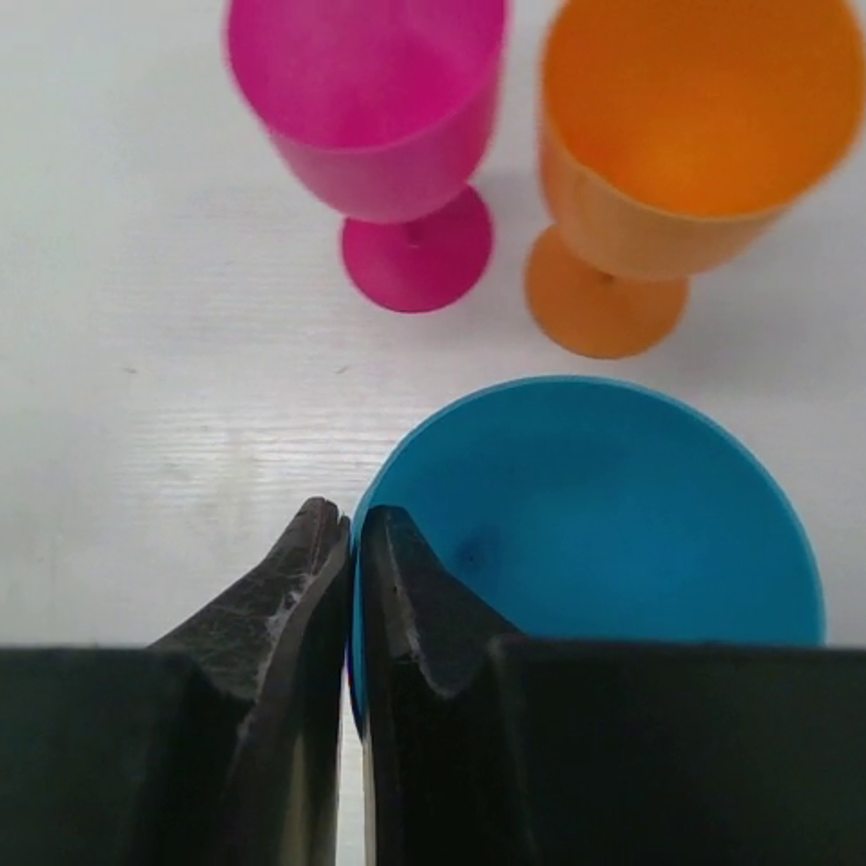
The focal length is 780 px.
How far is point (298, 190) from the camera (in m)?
0.395
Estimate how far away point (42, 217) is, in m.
0.412
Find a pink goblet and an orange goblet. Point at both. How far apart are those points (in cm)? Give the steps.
Pink goblet: at (365, 73), depth ≈ 27.9 cm
Orange goblet: at (706, 91), depth ≈ 25.2 cm
Offset in the image plane ≈ 11.3 cm
Depth offset = 27.9 − 25.2 = 2.7 cm
Distance = √(offset in the image plane² + depth offset²) = √(11.3² + 2.7²) = 11.6 cm
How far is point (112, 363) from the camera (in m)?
0.393
